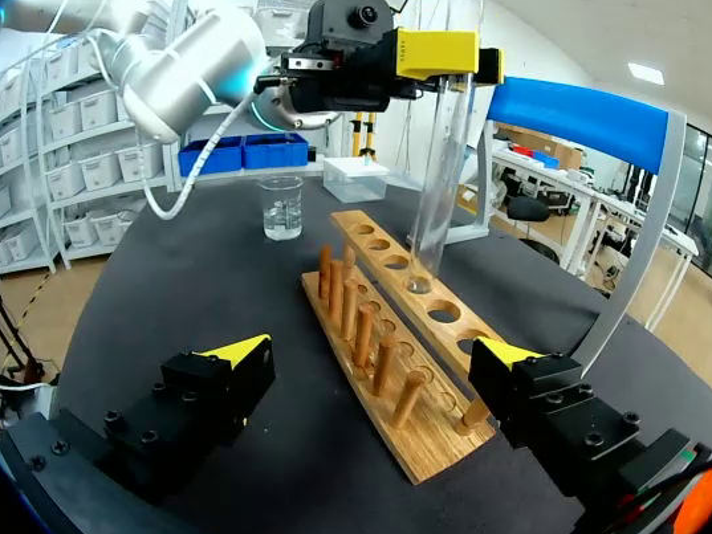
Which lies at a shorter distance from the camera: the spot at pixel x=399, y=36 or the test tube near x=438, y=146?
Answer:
the spot at pixel x=399, y=36
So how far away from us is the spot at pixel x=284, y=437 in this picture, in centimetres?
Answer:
16.9 centimetres
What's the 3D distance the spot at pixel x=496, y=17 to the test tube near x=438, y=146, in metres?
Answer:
3.730 metres
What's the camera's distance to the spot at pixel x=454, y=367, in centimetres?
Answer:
13.6 centimetres
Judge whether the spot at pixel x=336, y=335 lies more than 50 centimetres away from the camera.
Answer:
no
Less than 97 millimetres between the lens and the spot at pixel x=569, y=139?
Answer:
no
